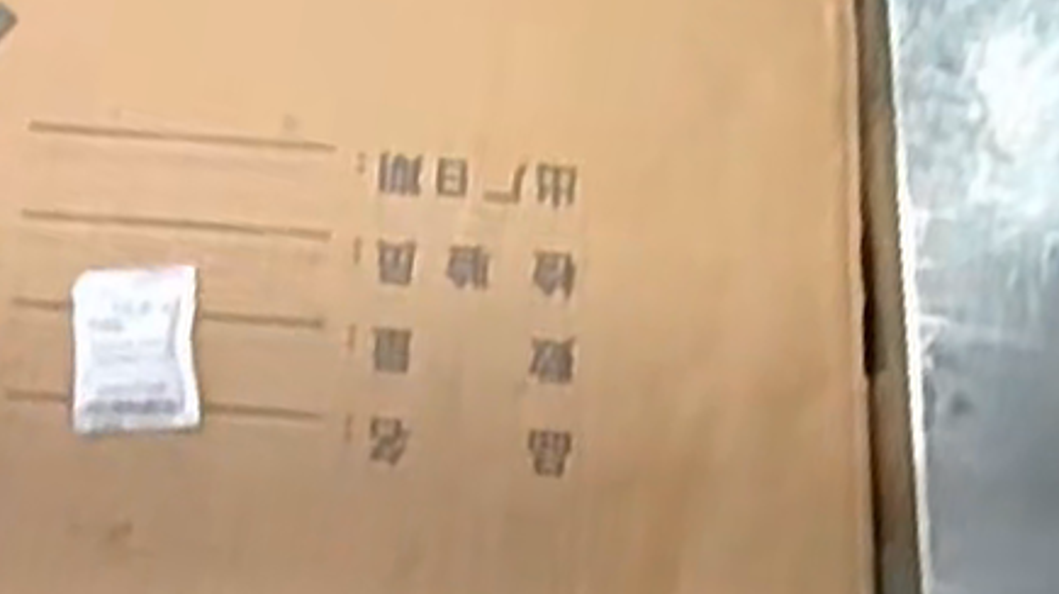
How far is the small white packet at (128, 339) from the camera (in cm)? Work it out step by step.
Edges: (134, 268), (134, 433)
True size ≈ 5.9 cm
Size in pixels = 433 - 268 = 165 px
Focal length ≈ 1850 px
Distance = focal length * true size / size in pixels = 1850 * 5.9 / 165 = 66.2 cm
